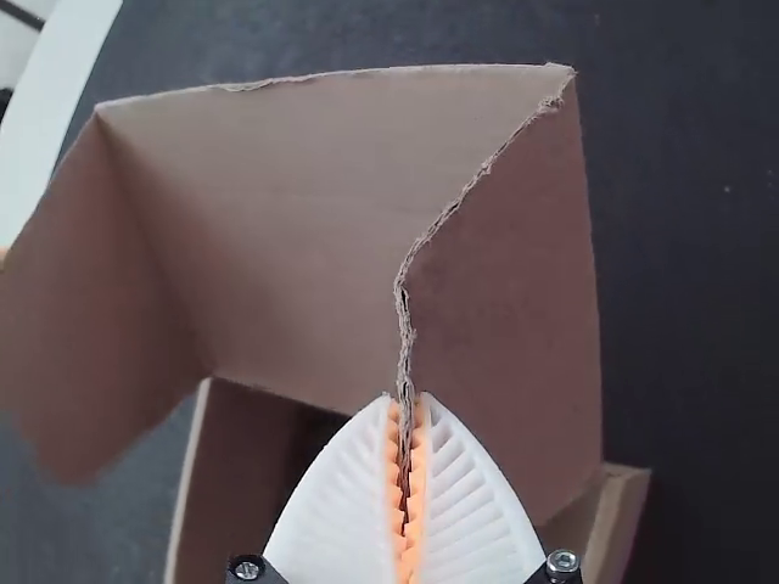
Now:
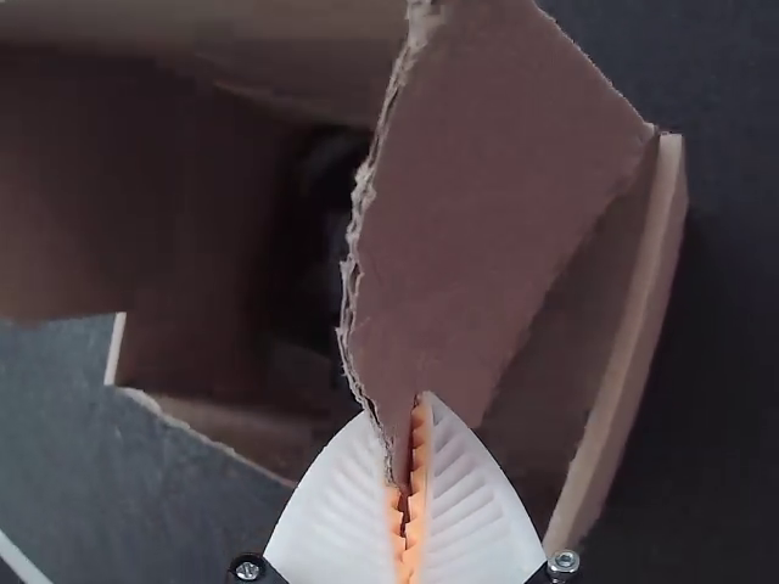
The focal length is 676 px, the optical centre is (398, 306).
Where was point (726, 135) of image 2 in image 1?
[692, 398]
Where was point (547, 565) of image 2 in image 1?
on the gripper
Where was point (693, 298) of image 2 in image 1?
[652, 547]
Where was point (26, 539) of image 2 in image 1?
out of view
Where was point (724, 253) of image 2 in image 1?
[683, 507]
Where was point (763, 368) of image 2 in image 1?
out of view
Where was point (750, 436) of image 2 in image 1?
out of view
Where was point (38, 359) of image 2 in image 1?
[79, 551]
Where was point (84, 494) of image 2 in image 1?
out of view
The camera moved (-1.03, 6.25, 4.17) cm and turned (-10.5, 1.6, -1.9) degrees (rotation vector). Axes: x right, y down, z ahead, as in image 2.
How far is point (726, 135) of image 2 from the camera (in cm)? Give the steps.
Match in image 1: (692, 398)
Lens distortion: too large to triangulate
Depth ≈ 22.6 cm
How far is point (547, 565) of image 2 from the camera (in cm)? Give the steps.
Match in image 1: it moves with the camera, so can't triangulate
Depth ≈ 10.4 cm
